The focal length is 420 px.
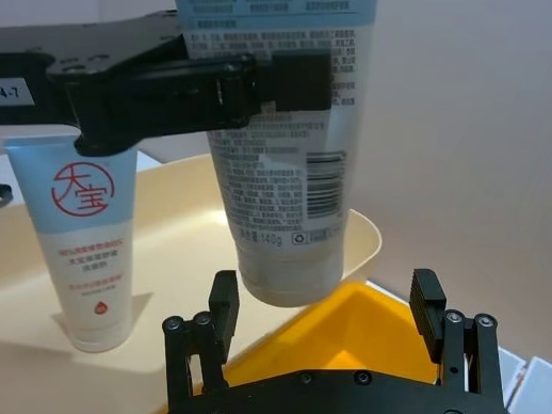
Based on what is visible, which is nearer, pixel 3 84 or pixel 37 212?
pixel 3 84

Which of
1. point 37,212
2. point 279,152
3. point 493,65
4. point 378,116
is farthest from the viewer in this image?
point 378,116

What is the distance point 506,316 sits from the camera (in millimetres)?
375

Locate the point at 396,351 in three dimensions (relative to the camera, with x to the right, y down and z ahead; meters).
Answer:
(0.095, 0.114, 0.326)

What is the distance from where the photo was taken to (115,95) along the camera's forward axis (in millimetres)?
117

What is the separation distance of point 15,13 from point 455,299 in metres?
0.638

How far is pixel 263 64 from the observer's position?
12.6 cm

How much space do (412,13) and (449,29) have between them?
3.5 centimetres

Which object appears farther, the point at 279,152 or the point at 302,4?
the point at 279,152

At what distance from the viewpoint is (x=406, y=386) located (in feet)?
0.375

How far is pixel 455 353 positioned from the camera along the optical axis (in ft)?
0.441

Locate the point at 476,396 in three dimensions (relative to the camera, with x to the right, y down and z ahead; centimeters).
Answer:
(5.5, 5.2, 11.2)

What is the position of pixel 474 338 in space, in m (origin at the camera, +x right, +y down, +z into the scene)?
(0.068, 0.045, 0.140)

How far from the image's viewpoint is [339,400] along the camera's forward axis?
4.42 inches

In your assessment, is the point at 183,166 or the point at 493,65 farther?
the point at 183,166

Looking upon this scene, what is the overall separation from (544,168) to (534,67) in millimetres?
78

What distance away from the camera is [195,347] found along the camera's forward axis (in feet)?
0.482

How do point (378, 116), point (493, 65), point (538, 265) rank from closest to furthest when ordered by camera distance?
1. point (493, 65)
2. point (538, 265)
3. point (378, 116)

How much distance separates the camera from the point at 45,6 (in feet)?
1.892

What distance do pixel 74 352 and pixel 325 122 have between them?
30.5cm

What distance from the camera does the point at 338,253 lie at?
0.570 ft

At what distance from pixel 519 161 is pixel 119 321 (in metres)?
0.344

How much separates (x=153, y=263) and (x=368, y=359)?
0.234m
